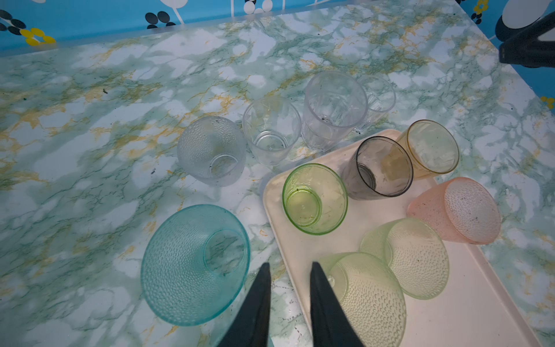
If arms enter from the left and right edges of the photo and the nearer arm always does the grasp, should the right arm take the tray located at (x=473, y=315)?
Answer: yes
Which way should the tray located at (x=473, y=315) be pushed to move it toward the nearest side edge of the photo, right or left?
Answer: right
